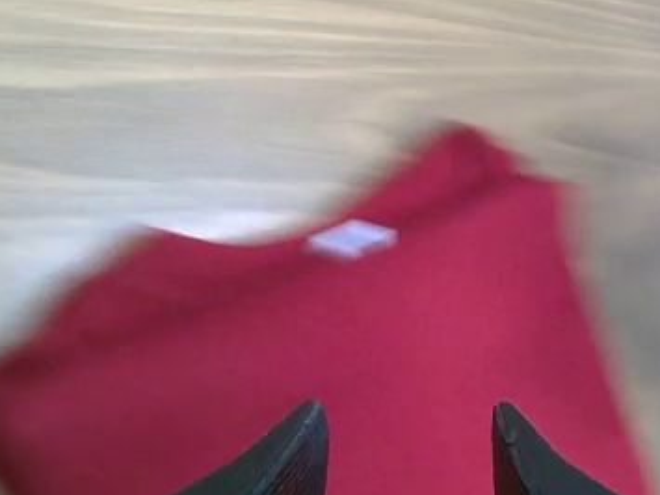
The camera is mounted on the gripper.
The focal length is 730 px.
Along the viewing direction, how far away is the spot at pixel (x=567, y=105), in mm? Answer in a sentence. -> Looking through the camera, the spot at pixel (x=567, y=105) is about 367 mm away.
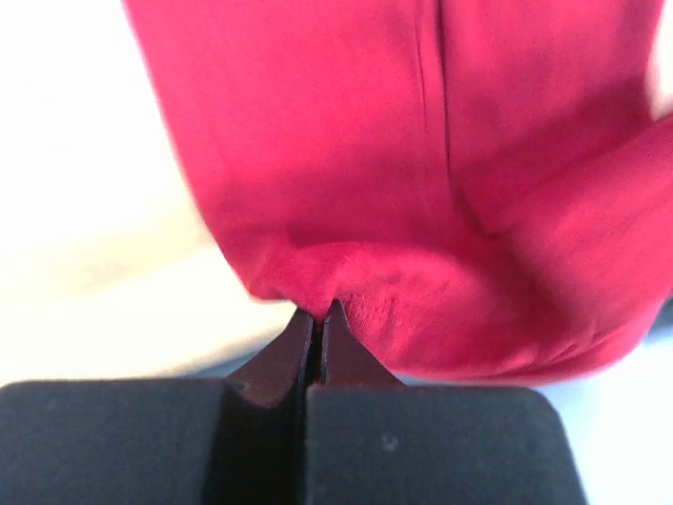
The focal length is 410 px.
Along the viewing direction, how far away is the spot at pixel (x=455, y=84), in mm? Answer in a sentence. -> Looking through the camera, the spot at pixel (x=455, y=84) is about 197 mm away.
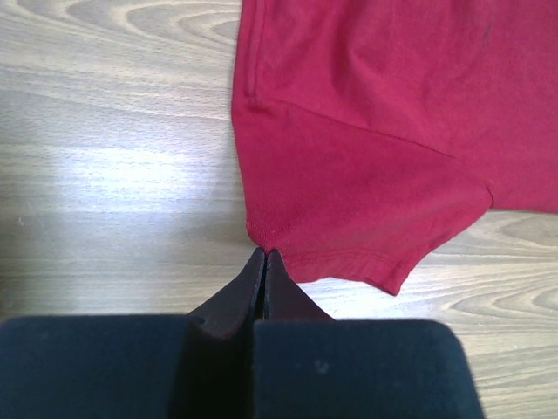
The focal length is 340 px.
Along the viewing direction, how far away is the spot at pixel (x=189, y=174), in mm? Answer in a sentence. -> Looking through the camera, the spot at pixel (x=189, y=174) is about 238 mm away.
